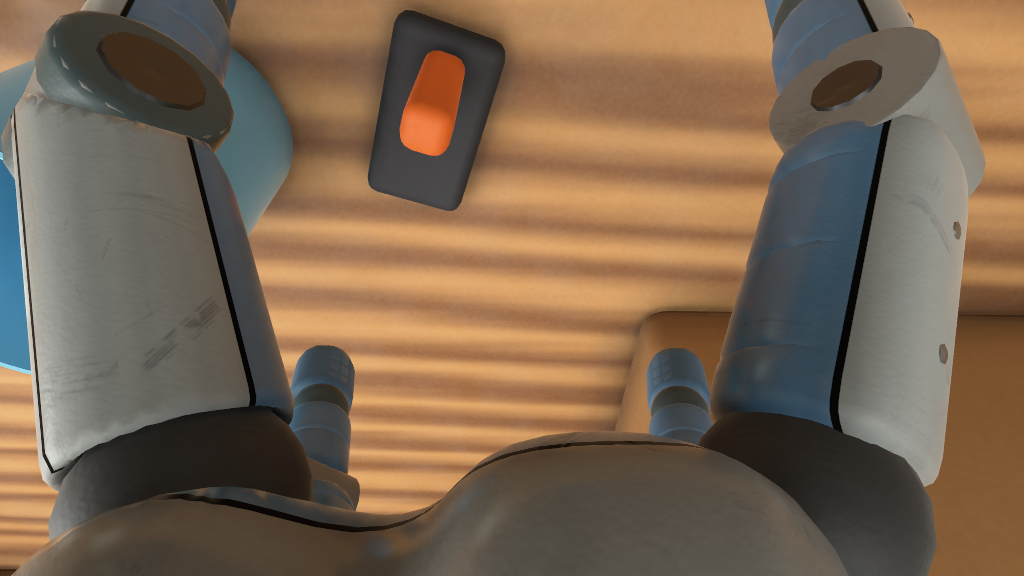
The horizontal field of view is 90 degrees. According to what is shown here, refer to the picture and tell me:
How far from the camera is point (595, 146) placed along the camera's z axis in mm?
334

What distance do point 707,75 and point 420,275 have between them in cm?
24.0

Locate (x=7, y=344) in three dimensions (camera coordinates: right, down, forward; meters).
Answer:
(-0.235, 0.026, 0.241)

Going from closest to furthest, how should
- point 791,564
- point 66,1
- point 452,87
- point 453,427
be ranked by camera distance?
point 791,564, point 452,87, point 66,1, point 453,427

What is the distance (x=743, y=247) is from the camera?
1.268ft

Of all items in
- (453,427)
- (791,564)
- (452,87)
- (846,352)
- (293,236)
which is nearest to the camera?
(791,564)

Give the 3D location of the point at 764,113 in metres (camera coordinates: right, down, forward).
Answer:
(0.157, -0.108, 0.321)

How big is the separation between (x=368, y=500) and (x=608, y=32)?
571 millimetres

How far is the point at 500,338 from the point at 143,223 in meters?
0.396

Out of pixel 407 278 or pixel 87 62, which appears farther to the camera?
pixel 407 278

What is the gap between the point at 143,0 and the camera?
0.251 ft

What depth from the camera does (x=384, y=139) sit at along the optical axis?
308mm

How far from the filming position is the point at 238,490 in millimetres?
45

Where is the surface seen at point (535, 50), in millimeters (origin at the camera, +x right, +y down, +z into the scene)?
(13, -136, 296)

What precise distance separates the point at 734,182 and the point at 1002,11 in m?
0.158

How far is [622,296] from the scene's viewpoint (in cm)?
41.7

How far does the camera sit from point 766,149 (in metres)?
0.336

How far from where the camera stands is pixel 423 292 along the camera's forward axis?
413 millimetres

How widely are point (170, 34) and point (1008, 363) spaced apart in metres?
0.532

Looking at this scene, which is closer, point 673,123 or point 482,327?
point 673,123

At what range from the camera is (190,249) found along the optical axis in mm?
57

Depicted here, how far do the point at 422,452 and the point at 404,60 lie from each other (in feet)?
1.359

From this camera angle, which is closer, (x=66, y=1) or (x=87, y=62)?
(x=87, y=62)
